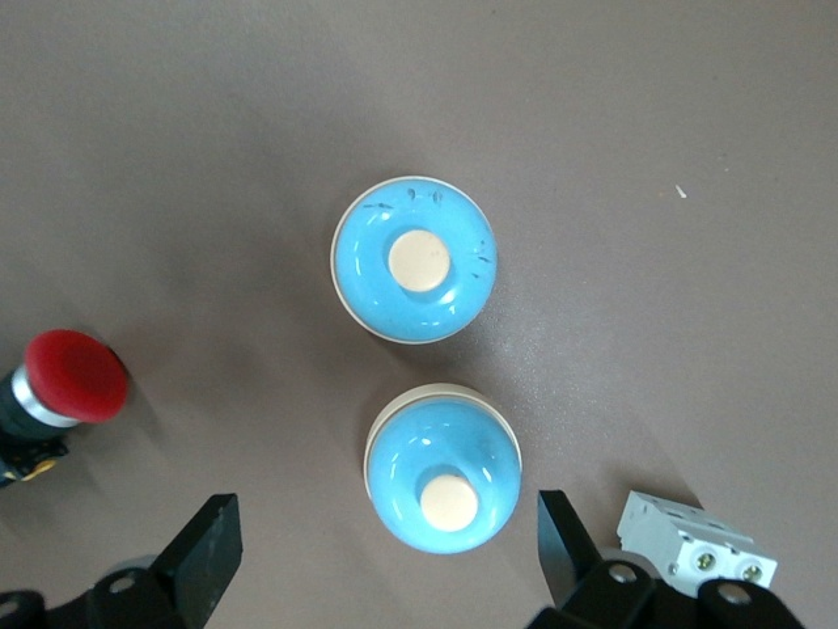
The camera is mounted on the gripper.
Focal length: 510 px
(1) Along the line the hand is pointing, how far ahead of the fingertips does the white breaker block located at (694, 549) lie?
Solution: 0.8 centimeters.
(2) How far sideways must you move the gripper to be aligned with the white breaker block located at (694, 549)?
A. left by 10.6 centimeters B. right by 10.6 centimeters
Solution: B.
